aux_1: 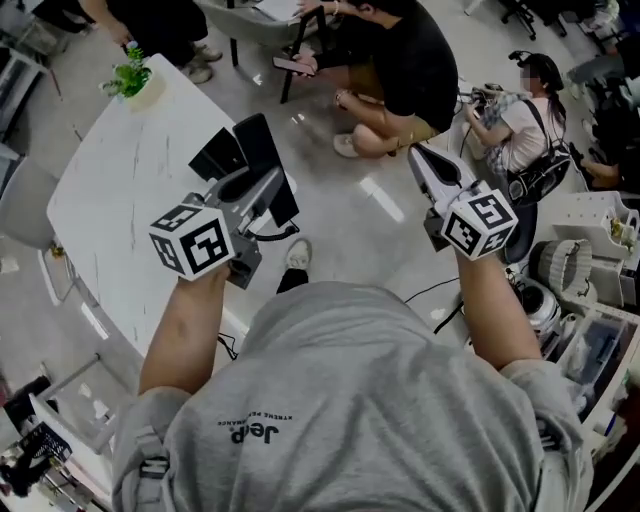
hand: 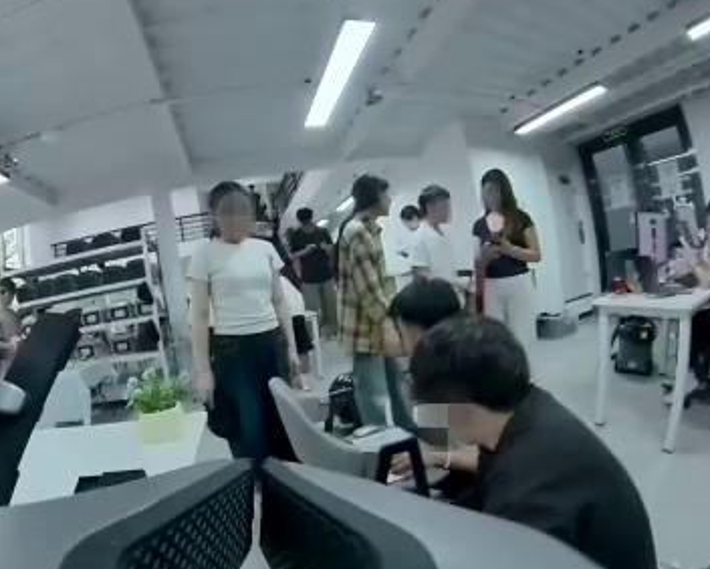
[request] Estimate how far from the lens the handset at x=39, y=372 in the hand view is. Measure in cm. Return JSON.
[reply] {"value_cm": 15}
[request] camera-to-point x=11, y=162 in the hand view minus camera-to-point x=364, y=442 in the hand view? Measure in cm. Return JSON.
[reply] {"value_cm": 37}
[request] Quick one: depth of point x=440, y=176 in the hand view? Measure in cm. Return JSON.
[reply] {"value_cm": 425}
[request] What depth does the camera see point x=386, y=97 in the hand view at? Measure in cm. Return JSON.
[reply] {"value_cm": 291}
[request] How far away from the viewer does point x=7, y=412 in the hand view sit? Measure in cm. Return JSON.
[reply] {"value_cm": 11}
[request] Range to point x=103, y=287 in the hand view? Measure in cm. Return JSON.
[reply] {"value_cm": 267}
